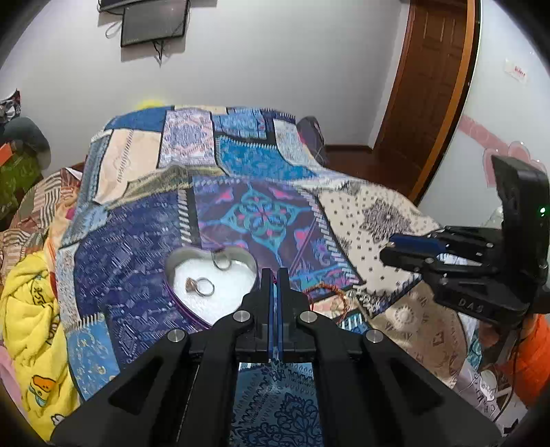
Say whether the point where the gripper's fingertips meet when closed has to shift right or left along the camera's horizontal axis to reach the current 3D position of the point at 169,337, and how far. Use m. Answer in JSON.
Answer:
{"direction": "left", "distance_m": 0.039}

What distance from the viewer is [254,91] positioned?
1.299 meters

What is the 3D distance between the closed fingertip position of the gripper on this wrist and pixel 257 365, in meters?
0.106

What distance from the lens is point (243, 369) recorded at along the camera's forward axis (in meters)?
0.157

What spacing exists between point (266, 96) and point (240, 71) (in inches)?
11.29

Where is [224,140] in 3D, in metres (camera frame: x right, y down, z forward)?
(-0.158, -0.251, 0.609)

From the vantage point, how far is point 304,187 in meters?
0.409

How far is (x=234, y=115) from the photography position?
71.2 cm

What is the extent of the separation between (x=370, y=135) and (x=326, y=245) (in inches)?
87.74

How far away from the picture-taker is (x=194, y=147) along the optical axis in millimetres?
561

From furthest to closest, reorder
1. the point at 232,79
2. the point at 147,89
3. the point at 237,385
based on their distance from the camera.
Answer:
the point at 232,79, the point at 147,89, the point at 237,385

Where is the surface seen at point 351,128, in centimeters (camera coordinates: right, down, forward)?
(76.6, -94.4, 188.9)

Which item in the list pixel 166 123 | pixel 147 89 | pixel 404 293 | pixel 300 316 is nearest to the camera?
pixel 300 316

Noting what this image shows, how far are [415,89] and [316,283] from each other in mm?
2096

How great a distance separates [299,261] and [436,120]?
187.5 cm

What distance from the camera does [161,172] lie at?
1.417 feet

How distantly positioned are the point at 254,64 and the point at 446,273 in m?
1.539

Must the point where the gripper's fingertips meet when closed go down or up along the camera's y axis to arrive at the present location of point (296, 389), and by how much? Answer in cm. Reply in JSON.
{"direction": "down", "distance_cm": 11.9}

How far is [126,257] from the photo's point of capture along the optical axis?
0.211 m

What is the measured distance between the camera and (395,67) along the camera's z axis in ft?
4.677

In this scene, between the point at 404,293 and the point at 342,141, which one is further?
the point at 342,141

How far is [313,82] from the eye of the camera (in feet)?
4.600

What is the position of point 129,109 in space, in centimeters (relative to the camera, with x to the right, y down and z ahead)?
(-95.7, -73.4, 98.4)

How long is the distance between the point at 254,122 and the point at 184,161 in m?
0.319

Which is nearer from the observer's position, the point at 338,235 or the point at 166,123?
the point at 338,235

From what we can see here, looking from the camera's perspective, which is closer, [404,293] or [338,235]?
[404,293]

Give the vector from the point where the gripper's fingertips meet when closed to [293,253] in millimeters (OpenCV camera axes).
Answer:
(24, 9, 154)
